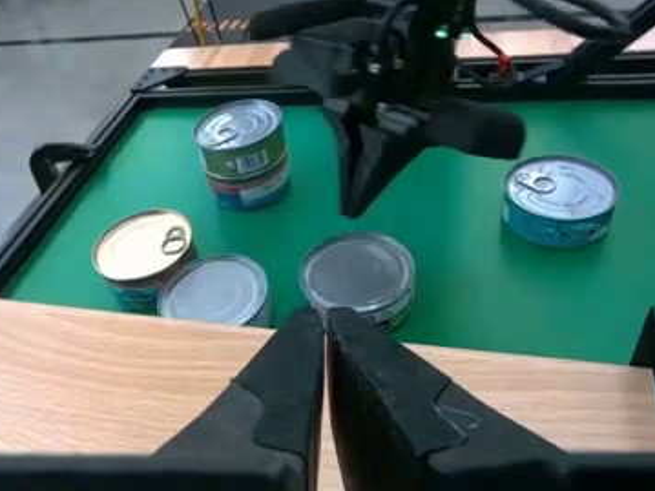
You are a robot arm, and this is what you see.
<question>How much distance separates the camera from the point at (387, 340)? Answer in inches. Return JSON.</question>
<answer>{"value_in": 3.6}</answer>
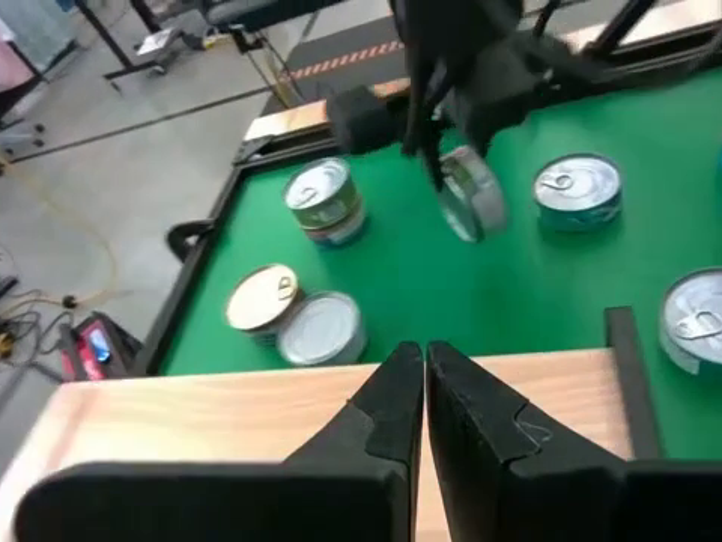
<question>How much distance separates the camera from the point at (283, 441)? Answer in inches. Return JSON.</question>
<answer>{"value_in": 10.9}</answer>
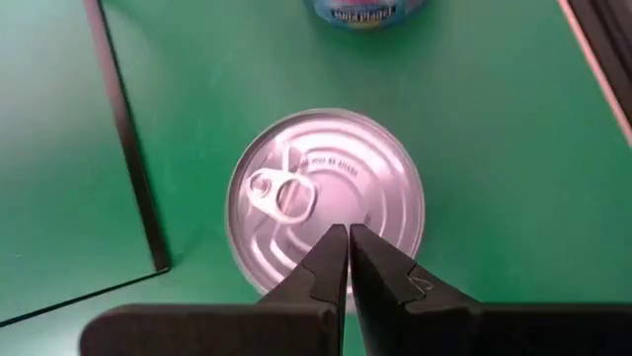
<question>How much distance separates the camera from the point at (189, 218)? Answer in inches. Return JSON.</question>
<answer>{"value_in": 7.3}</answer>
